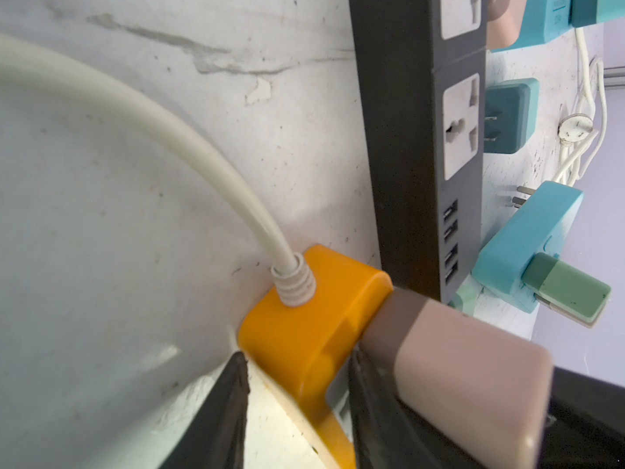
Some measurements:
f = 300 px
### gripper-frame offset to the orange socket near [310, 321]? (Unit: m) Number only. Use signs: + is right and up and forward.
[0.004, 0.015, 0.006]

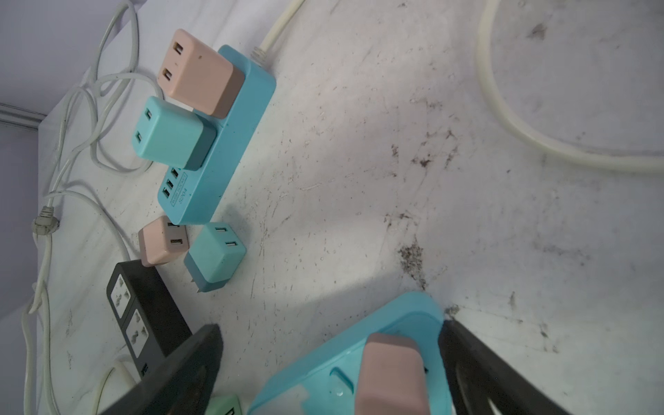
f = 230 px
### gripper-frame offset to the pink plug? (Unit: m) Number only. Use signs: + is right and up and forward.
[0.028, -0.015, -0.005]

